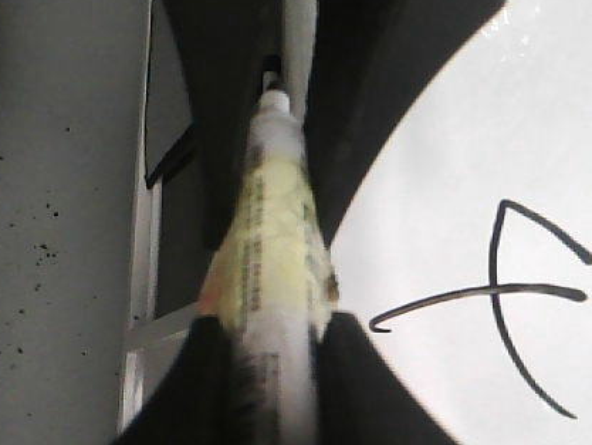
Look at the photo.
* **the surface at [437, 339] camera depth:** 28.3 cm
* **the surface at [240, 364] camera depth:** 10.6 cm
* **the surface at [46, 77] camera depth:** 115.5 cm
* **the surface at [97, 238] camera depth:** 112.4 cm
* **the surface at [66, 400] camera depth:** 104.1 cm
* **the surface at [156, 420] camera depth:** 8.4 cm
